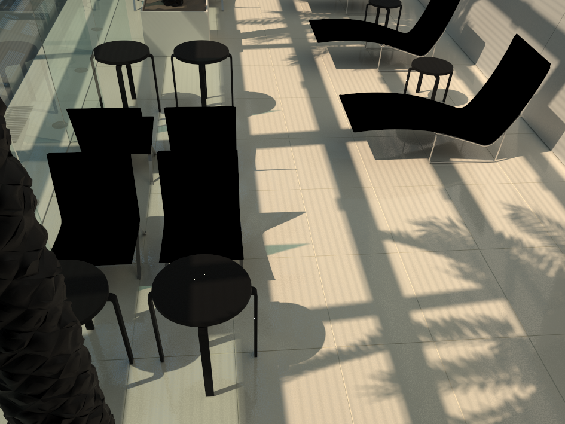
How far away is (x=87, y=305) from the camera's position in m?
3.36

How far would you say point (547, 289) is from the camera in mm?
4765

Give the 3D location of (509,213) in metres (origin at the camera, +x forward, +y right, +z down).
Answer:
(5.71, 2.43, 0.03)

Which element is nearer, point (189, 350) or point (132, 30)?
point (189, 350)

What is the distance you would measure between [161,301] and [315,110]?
470 cm

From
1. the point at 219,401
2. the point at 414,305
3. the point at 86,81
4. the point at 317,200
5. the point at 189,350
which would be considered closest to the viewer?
the point at 219,401

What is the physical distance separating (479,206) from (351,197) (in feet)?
4.58

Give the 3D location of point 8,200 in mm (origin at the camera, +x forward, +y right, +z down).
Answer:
(968, -499, -19)

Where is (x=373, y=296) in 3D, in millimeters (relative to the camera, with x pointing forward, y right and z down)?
(4603, 812, 752)

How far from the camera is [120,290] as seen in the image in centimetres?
455

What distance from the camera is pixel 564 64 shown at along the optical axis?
6977mm

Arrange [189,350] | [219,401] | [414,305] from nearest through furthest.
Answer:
[219,401] → [189,350] → [414,305]

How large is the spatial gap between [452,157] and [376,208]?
153 centimetres

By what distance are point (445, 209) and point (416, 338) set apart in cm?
194

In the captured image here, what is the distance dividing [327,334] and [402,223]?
1.77 metres

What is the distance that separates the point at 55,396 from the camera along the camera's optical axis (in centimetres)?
123

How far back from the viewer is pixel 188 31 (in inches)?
339

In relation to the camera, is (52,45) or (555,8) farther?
(555,8)

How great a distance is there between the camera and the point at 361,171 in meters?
6.28

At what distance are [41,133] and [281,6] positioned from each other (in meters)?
6.71

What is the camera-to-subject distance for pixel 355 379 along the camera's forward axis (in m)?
3.86

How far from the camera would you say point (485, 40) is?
886cm

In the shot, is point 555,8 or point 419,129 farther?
point 555,8
